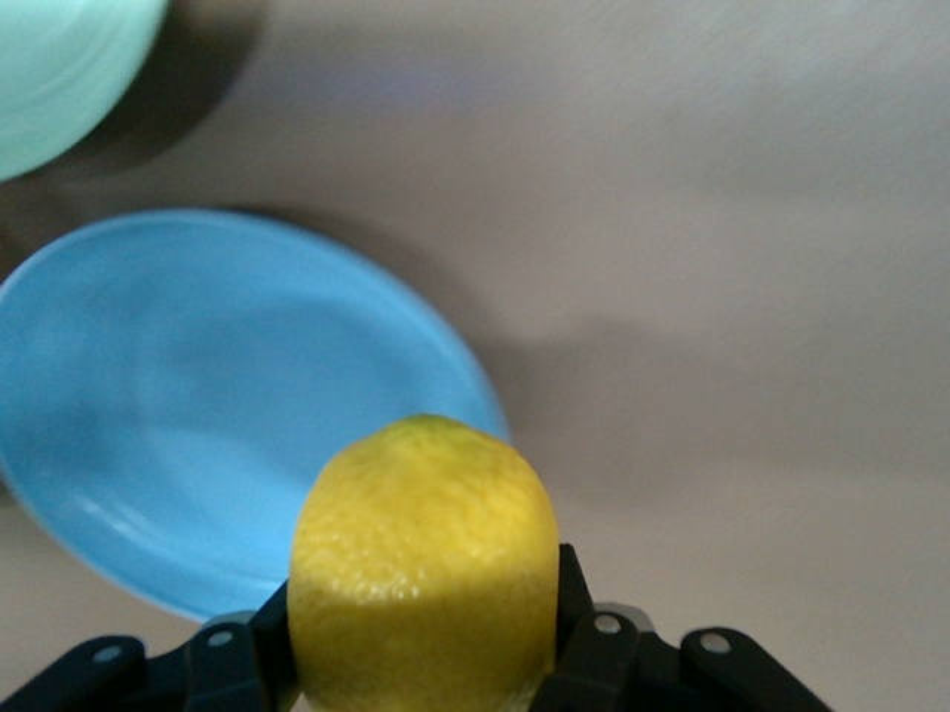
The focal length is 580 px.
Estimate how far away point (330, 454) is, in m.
0.24
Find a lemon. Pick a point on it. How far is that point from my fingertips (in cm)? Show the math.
Where the fingertips would meet: at (440, 567), depth ~ 16.4 cm
Lemon: at (423, 579), depth ~ 10.2 cm
Ahead = object depth - fingertip depth = 10.2 - 16.4 = -6.2 cm
Right of the fingertips ~ 0.1 cm
Down from the fingertips ~ -2.0 cm
Straight-line distance = sqrt(ahead**2 + right**2 + down**2) = sqrt((-6.2)**2 + 0.1**2 + (-2.0)**2) = 6.5 cm
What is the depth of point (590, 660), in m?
0.10
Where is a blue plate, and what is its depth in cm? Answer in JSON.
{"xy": [193, 355], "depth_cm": 22.9}
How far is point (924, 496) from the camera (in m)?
0.24
